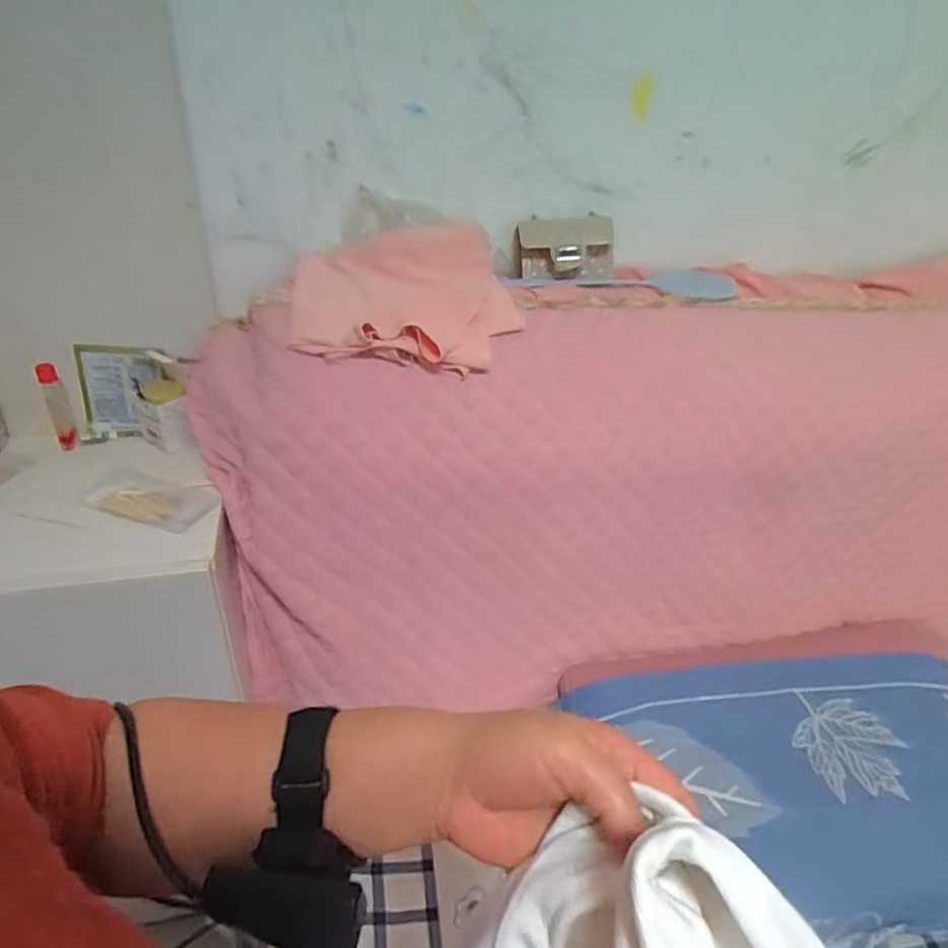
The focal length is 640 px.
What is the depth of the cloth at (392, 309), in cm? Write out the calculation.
Opposite edges: (289, 320), (524, 320)
Actual size ≈ 29.1 cm
Size in pixels = 524 - 289 = 235 px
Depth = focal length * actual size / size in pixels = 640 * 29.1 / 235 = 79.3 cm
